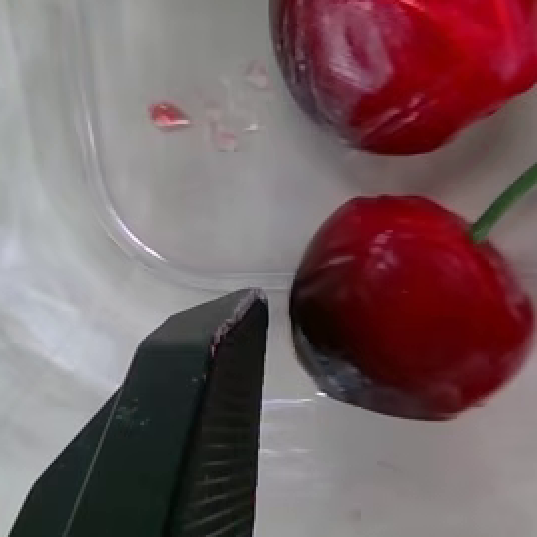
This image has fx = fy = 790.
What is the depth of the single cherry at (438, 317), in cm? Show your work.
Actual size ≈ 3.1 cm
Edges: (299, 271), (530, 348)
Size in the image = √((530 − 299)² + (348 − 271)²) = 243 px
Distance = focal length × actual size / size in the image = 790 × 3.1 / 243 = 10.1 cm
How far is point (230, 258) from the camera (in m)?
0.110
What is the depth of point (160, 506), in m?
0.062
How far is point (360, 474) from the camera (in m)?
0.116
